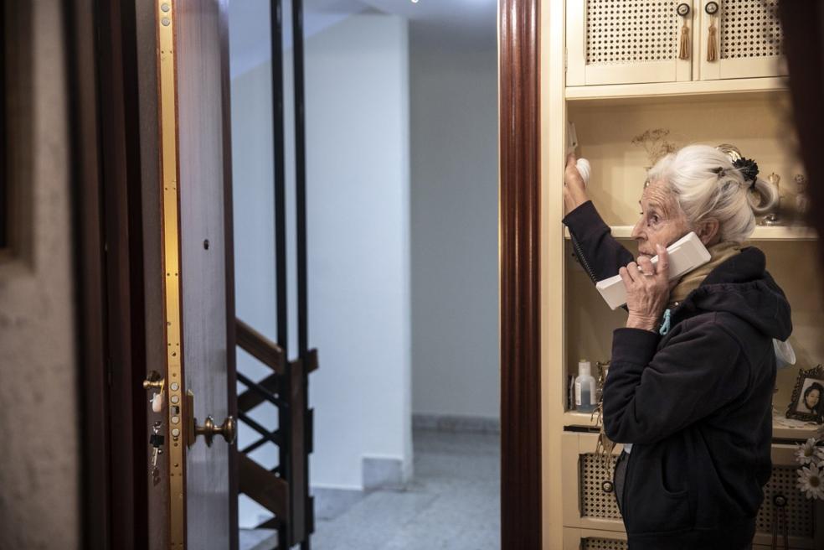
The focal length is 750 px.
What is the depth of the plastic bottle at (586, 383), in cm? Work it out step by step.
Edges: (584, 360), (585, 411)
Physical size ≈ 13.4 cm
Apparent size = √((585 - 584)² + (411 - 360)²) = 51 px
Depth = focal length × physical size / apparent size = 750 × 13.4 / 51 = 197.1 cm
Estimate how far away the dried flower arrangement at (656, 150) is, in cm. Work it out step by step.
Edges: (636, 146), (668, 129)
Physical size ≈ 9.9 cm
Apparent size = √((668 - 636)² + (146 - 129)²) = 36 px
Depth = focal length × physical size / apparent size = 750 × 9.9 / 36 = 206.2 cm
